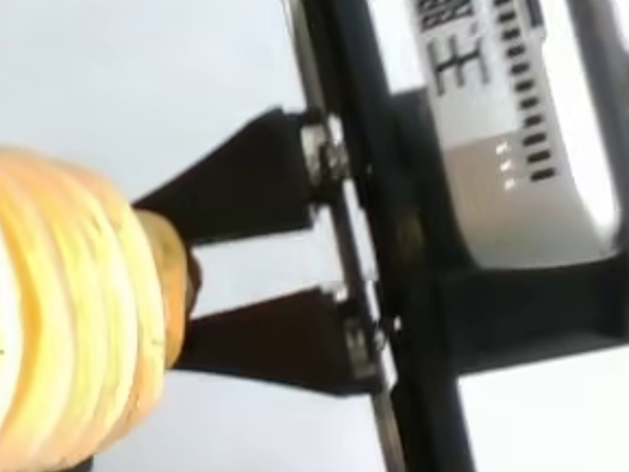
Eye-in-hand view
depth of the spot at [499, 414]: 788 millimeters
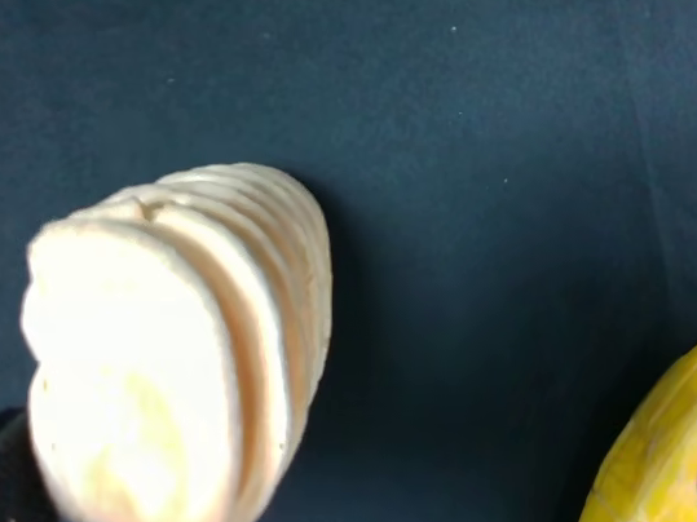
depth of the spot at [510, 136]: 274 millimeters
